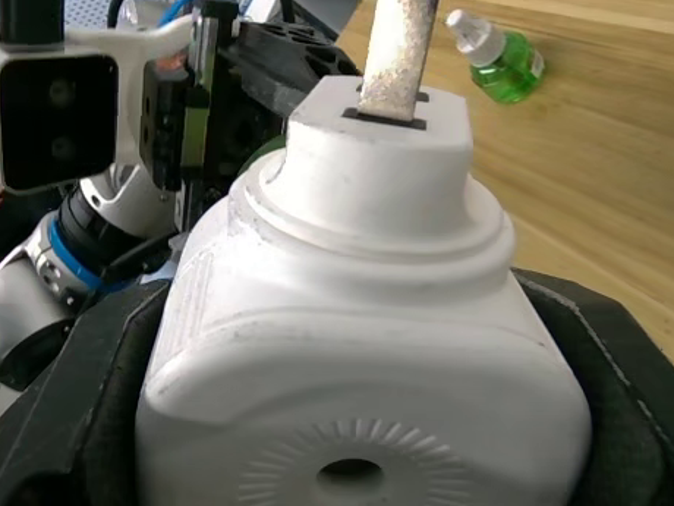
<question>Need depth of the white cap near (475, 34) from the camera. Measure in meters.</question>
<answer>0.386 m.</answer>
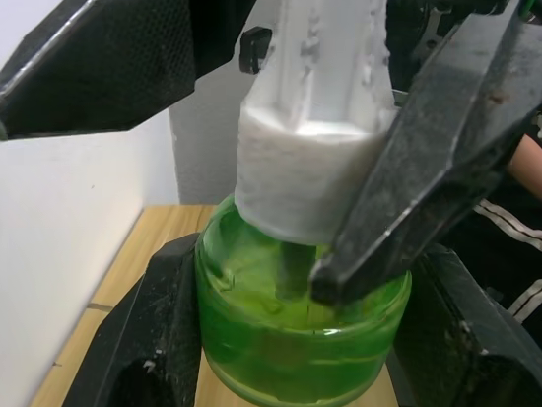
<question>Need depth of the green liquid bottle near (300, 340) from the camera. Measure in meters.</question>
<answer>0.063 m.</answer>
